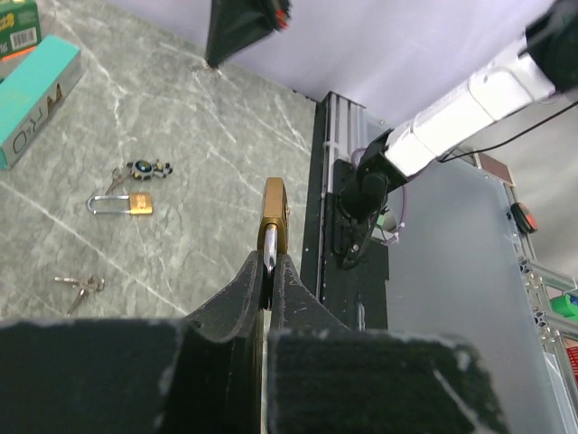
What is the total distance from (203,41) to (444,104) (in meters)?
0.463

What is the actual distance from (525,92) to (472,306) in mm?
420

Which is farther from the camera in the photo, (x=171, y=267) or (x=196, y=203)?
(x=196, y=203)

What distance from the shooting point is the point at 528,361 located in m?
0.653

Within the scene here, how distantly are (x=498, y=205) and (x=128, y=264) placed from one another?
84.7 cm

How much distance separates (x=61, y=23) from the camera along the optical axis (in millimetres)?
536

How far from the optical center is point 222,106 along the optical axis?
1.985 feet

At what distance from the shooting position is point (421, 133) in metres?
0.457

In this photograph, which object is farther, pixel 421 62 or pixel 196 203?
pixel 421 62

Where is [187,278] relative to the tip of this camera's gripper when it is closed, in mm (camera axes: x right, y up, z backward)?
(-119, -56, -291)

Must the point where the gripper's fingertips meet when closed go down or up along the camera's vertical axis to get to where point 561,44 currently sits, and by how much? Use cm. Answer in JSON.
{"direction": "up", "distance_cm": 17.7}

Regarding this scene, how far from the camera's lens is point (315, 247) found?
1.831ft

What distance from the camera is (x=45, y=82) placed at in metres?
0.423

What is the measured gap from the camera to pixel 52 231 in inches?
15.60

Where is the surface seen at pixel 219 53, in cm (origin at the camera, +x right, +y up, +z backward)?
(-7.4, 17.9, -38.1)

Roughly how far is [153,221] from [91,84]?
23.3 centimetres

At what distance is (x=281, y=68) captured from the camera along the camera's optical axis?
0.715 metres

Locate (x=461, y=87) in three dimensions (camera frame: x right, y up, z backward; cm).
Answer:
(20.8, 15.9, -42.2)

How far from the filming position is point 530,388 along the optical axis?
0.621 metres

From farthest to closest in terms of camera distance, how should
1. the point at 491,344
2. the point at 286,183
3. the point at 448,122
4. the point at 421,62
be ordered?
1. the point at 421,62
2. the point at 491,344
3. the point at 286,183
4. the point at 448,122

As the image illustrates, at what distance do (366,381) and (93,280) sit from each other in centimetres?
42.7

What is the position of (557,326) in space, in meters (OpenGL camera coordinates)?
(0.555, -0.221, -0.719)

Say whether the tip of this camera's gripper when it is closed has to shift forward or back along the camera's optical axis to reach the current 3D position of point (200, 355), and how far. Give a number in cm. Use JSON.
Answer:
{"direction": "back", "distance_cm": 10.6}

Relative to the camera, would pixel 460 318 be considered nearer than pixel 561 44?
No

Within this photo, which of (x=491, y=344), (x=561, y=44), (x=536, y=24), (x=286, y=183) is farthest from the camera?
(x=491, y=344)

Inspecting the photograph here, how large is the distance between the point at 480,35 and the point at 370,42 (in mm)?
196

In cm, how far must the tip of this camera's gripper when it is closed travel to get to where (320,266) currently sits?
40.3
